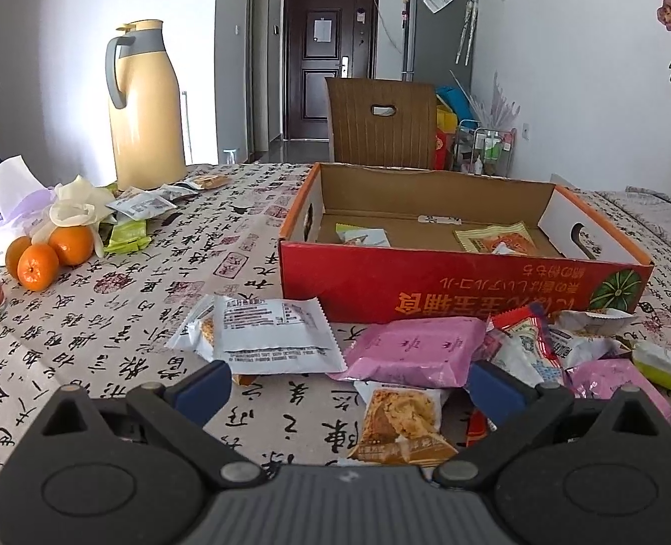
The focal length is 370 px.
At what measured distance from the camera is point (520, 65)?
5.567 feet

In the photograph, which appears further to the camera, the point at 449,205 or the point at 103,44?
the point at 103,44

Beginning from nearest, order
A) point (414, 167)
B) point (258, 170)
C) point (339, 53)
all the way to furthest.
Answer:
point (258, 170) < point (414, 167) < point (339, 53)

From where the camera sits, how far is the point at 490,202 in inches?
17.81

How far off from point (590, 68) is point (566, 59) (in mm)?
218

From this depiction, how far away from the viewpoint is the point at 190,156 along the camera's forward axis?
2649mm

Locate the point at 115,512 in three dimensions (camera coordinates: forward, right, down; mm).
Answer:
(42, -35, 38)

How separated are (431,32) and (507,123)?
1.171m

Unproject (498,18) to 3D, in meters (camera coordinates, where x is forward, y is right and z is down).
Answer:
(1.887, 1.068, -1.704)

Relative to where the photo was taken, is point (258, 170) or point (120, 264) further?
point (258, 170)

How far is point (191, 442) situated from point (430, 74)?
3.167m

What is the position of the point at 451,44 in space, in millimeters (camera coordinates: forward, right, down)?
(2499, 919, -1848)

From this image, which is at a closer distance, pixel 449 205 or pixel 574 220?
pixel 574 220

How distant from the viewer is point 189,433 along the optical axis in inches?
2.77

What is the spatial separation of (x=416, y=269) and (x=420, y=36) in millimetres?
2996

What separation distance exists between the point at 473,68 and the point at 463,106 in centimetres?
54.3

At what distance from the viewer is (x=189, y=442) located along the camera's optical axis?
0.067 meters

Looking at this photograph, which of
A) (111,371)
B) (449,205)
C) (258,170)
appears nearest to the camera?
(111,371)

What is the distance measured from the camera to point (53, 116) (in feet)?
7.995

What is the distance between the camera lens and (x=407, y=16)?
2.475 meters

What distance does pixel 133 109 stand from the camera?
1.687 feet

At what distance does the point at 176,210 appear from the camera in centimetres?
50.1

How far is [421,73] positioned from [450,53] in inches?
12.02
